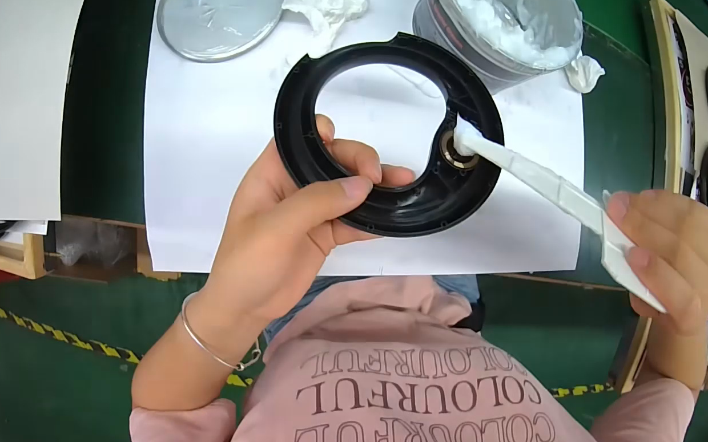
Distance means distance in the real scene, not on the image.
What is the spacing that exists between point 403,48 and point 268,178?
0.12 metres

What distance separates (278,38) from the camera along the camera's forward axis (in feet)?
0.98

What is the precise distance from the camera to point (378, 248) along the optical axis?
345 millimetres

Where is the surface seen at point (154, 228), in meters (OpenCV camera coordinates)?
(-0.196, 0.005, 0.308)

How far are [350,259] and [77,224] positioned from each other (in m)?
0.83

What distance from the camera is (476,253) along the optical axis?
0.34 m

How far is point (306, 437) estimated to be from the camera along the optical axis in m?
0.19

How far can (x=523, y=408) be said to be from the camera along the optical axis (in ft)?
0.67

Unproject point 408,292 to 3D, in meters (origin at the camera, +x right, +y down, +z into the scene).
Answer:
(0.064, 0.082, 0.398)

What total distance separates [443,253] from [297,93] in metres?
0.22

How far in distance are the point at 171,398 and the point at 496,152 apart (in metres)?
0.30

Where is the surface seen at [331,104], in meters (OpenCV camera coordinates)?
(-0.019, -0.108, 0.313)

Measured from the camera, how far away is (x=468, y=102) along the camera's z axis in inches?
7.94

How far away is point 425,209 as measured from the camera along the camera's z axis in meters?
0.18

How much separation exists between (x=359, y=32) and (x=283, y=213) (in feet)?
0.75

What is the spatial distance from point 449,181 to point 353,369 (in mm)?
143

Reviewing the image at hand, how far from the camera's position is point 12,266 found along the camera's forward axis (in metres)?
0.25

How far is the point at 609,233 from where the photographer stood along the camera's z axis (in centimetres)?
14.5
